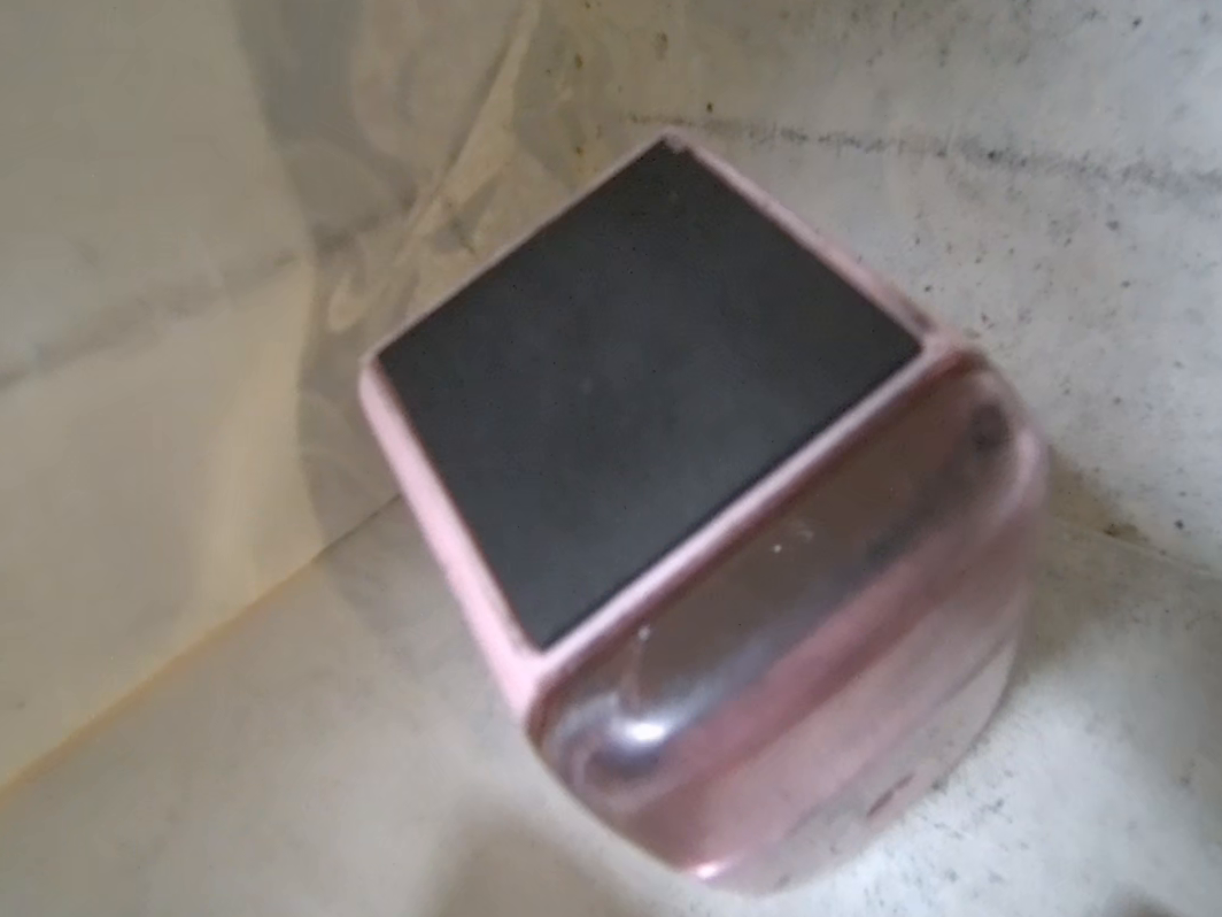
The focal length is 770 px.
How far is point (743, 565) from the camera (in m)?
0.072
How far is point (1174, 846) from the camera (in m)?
0.116
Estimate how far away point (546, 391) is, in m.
0.084
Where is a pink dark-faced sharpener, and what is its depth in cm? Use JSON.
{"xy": [719, 470], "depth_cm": 7.6}
